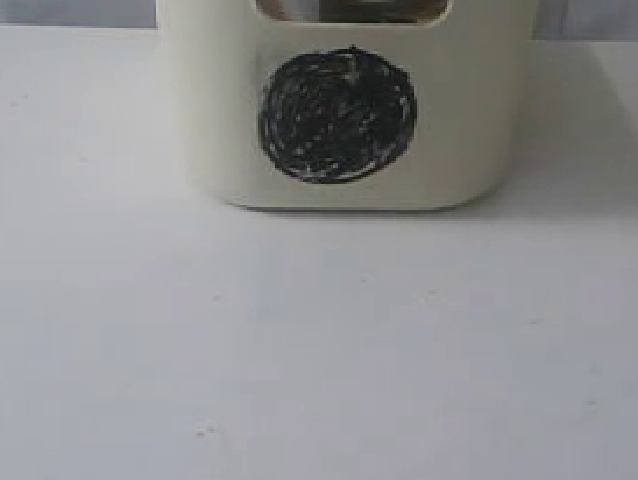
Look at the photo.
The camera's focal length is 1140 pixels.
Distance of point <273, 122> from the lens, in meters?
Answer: About 0.486 m.
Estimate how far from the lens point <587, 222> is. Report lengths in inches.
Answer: About 20.4 in.
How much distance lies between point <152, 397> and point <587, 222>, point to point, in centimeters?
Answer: About 22.3 cm.
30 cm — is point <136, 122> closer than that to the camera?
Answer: No.
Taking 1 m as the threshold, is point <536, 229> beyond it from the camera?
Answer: No.
